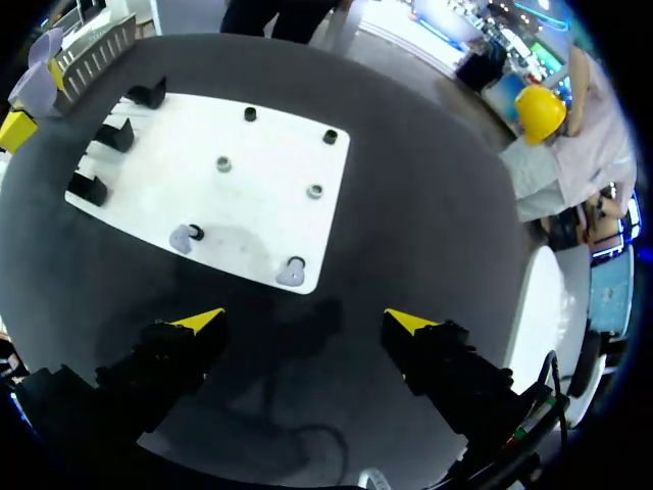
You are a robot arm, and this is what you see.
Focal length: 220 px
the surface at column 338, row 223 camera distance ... 18.2 cm
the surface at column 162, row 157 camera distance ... 15.4 cm
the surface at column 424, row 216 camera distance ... 20.4 cm
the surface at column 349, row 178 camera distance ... 19.3 cm
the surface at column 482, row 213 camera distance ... 22.9 cm
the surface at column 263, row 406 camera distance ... 13.7 cm
